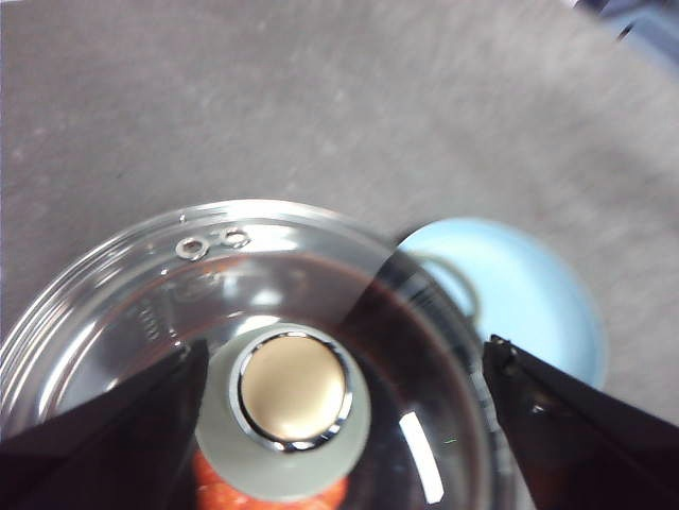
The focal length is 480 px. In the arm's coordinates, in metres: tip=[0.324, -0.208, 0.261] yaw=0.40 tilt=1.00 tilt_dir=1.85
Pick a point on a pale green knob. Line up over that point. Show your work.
Pale green knob: at (288, 408)
Spot straight below the gripper: (320, 417)
Gap right in the picture ≈ -0.012 m
Gap up in the picture ≈ 0.002 m
Picture right, in the arm's axes = (cos(yaw), sin(yaw)) = (cos(0.40), sin(0.40)) = (0.921, 0.389)
Picture up, in the arm's axes = (-sin(yaw), cos(yaw)) = (-0.389, 0.921)
Move = gap right · picture right + gap up · picture up = -0.012 · (0.921, 0.389) + 0.002 · (-0.389, 0.921) = (-0.012, -0.003) m
Target = tip + move = (0.324, -0.208) + (-0.012, -0.003) = (0.312, -0.211) m
Length of the move = √((-0.012)² + (-0.003)²) = 0.012 m
Lined up already (within 0.02 m)? 0.012 < 0.02, so yes
